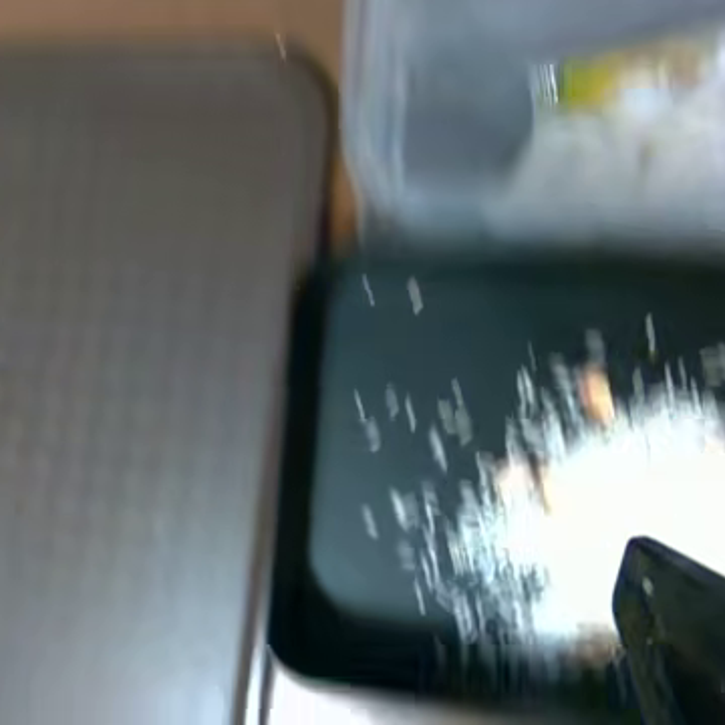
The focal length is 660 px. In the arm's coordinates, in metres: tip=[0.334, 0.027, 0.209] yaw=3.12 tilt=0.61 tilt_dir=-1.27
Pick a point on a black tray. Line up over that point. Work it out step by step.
Black tray: pixel (448, 504)
Where the gripper would land: (382, 499)
Error right in the image ≈ 0.029 m
Error up in the image ≈ -0.001 m
Image right, in the arm's axes = (cos(yaw), sin(yaw)) = (cos(3.12), sin(3.12)) = (-1.000, 0.022)
Image up, in the arm's axes = (-sin(yaw), cos(yaw)) = (-0.022, -1.000)
Move = error right * image right + error up * image up = 0.029 * (-1.000, 0.022) + (-0.001) * (-0.022, -1.000) = (-0.029, 0.002) m
New position = tip + move = (0.334, 0.027) + (-0.029, 0.002) = (0.305, 0.029) m
Length of the move = sqrt((-0.029)^2 + 0.002^2) = 0.029 m
Lined up already (within 0.02 m)? 0.029 >= 0.02, so no
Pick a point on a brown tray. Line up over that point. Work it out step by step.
Brown tray: pixel (45, 343)
Where the gripper would land: (382, 499)
Error right in the image ≈ -0.176 m
Error up in the image ≈ 0.078 m
Image right, in the arm's axes = (cos(yaw), sin(yaw)) = (cos(3.12), sin(3.12)) = (-1.000, 0.022)
Image up, in the arm's axes = (-sin(yaw), cos(yaw)) = (-0.022, -1.000)
Move = error right * image right + error up * image up = -0.176 * (-1.000, 0.022) + 0.078 * (-0.022, -1.000) = (0.174, -0.082) m
New position = tip + move = (0.334, 0.027) + (0.174, -0.082) = (0.508, -0.055) m
Length of the move = sqrt(0.174^2 + (-0.082)^2) = 0.192 m
Lined up already (within 0.02 m)? 0.192 >= 0.02, so no
